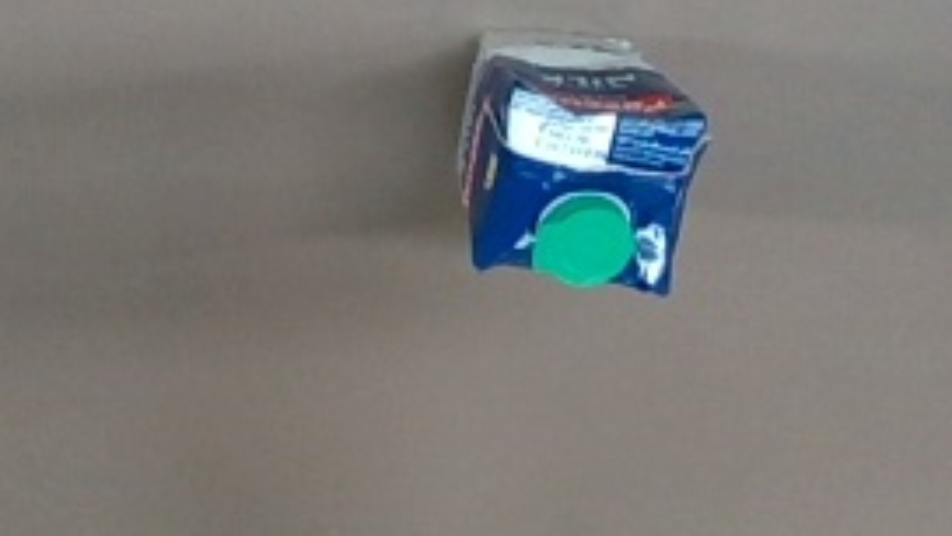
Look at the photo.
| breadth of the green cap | 32 mm |
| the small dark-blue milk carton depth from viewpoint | 451 mm |
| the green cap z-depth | 453 mm |
